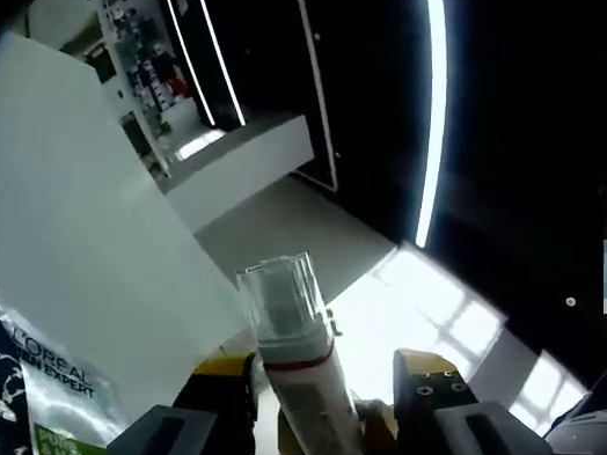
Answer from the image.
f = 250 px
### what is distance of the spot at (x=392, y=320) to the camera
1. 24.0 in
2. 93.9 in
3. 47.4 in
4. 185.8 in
2.

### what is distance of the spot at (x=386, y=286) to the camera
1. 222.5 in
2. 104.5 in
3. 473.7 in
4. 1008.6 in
2.

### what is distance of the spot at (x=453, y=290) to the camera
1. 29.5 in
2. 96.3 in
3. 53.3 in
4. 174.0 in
2.

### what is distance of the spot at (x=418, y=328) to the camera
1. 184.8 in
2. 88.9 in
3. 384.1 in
2.

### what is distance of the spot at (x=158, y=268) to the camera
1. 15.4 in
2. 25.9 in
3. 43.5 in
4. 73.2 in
1.

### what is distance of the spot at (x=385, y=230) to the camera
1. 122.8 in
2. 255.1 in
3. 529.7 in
1.

